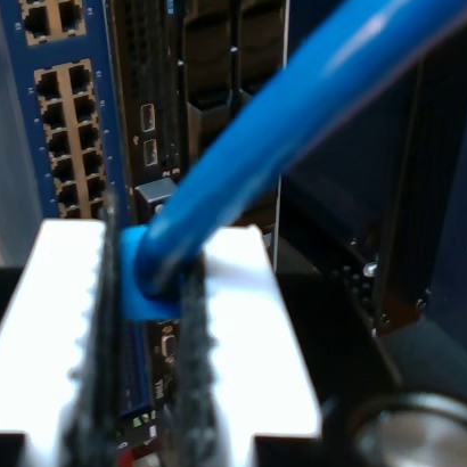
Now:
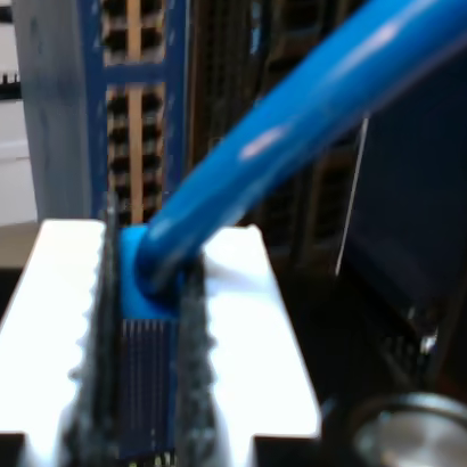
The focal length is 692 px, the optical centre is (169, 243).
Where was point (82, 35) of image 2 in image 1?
[2, 18]
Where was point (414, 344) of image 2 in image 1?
[358, 272]
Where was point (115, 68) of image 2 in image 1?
[39, 47]
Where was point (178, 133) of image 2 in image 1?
[109, 104]
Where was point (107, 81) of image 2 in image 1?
[33, 61]
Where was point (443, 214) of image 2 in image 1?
[372, 146]
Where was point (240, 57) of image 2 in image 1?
[158, 20]
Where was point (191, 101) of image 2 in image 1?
[118, 69]
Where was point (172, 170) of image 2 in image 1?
[109, 138]
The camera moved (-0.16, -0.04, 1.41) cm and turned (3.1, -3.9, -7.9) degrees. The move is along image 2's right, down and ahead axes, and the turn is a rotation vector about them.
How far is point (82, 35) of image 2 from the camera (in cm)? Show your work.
In image 1: (2, 18)
Lens distortion: small
Corrected for the turn = (2, 18) rotated by (-3.1, 3.9, 7.9) degrees = (82, 44)
Shift in y = 44 − 35 = 9 px, too small to triangulate
Estimated depth ≈ 27.5 cm
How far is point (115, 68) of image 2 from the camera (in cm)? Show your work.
In image 1: (39, 47)
Lens distortion: small
Corrected for the turn = (39, 47) rotated by (-3.1, 3.9, 7.9) degrees = (113, 76)
Shift in y = 76 − 68 = 8 px, too small to triangulate
Estimated depth ≈ 28.5 cm
